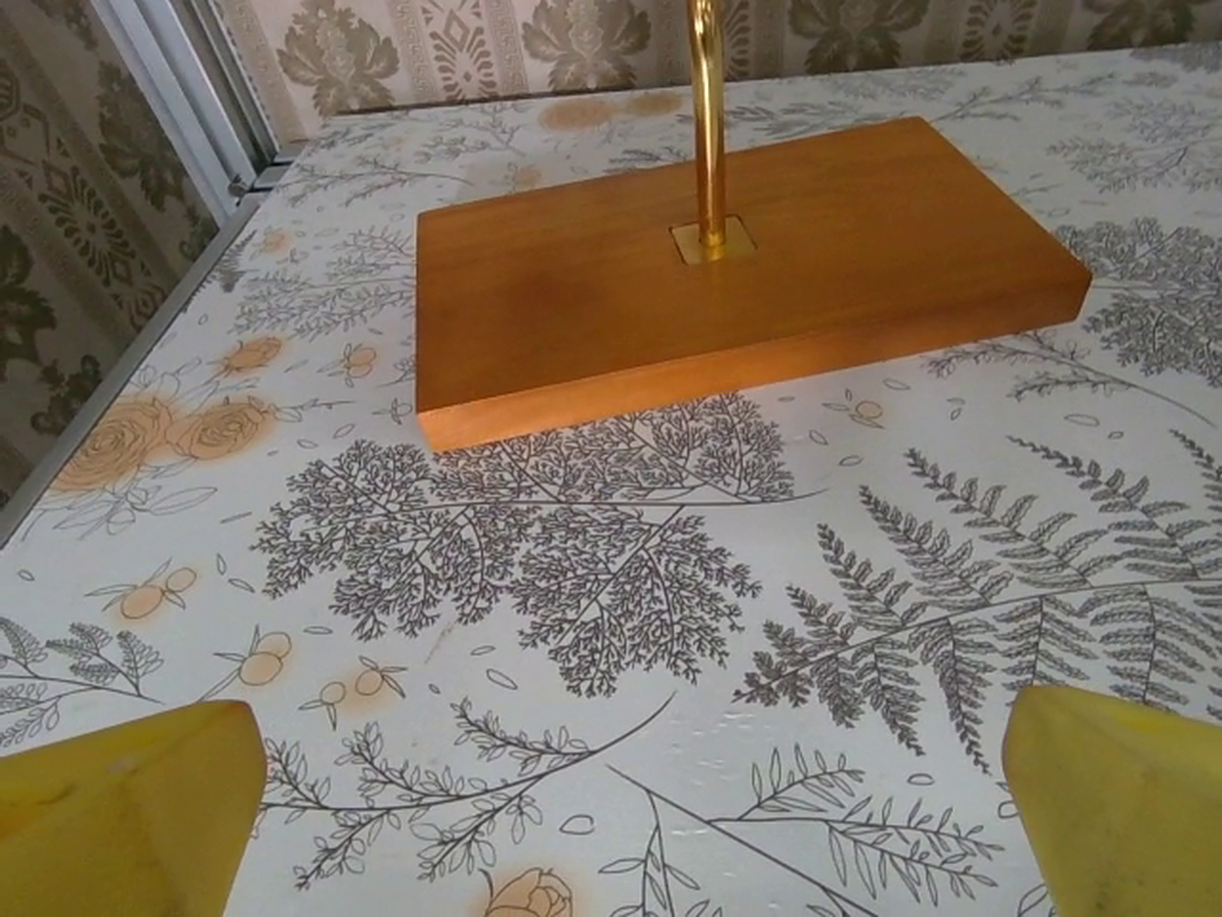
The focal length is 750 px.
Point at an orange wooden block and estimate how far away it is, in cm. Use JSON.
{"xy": [745, 270], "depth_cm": 24.8}
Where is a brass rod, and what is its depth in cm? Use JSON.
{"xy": [709, 115], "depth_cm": 22.2}
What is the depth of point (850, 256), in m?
0.246
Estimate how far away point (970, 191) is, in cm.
26.3
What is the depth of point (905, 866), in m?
0.141
